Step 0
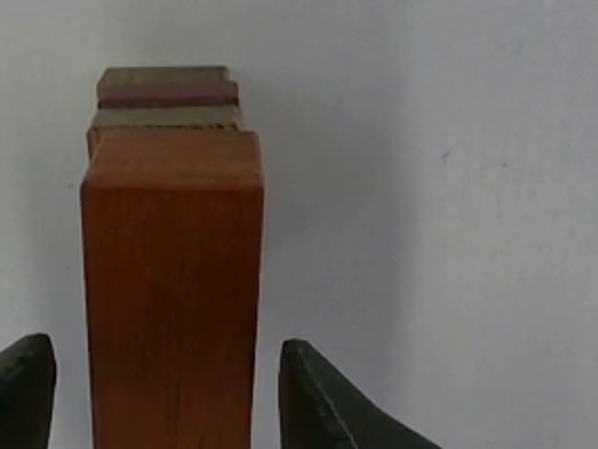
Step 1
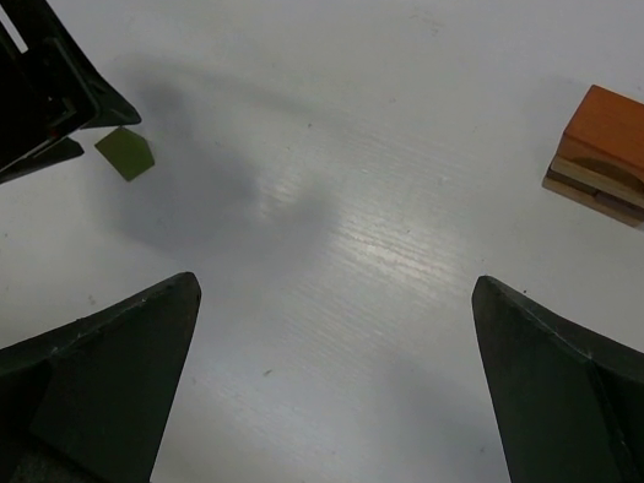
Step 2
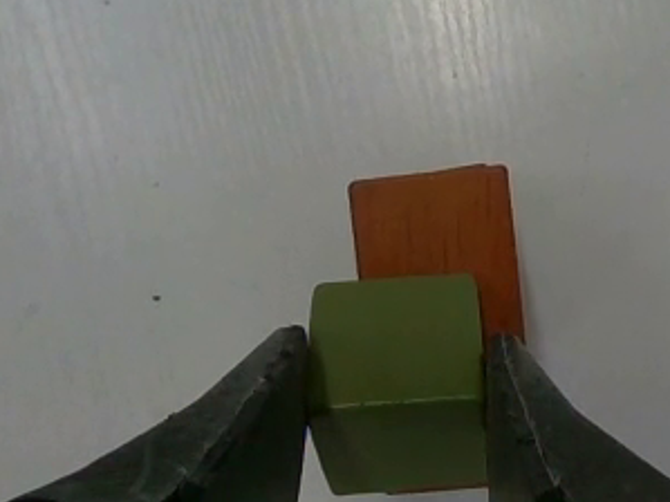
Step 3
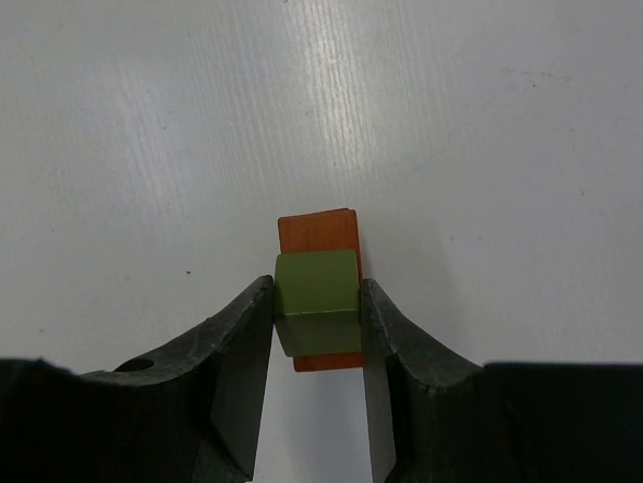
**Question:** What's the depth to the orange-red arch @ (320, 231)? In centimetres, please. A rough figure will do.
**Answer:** 16 cm.

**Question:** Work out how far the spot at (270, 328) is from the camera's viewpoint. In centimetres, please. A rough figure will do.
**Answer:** 13 cm.

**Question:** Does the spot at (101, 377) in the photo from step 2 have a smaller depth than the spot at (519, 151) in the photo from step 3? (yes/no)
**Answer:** No.

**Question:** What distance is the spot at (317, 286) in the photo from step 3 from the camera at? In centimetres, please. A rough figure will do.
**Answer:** 15 cm.

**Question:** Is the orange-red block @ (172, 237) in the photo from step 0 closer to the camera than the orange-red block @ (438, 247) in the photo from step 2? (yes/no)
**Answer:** Yes.

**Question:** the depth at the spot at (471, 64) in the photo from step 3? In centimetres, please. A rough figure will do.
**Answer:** 22 cm.

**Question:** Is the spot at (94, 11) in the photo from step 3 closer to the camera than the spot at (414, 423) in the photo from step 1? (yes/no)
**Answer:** Yes.

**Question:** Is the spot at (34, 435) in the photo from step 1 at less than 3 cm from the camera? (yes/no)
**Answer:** No.

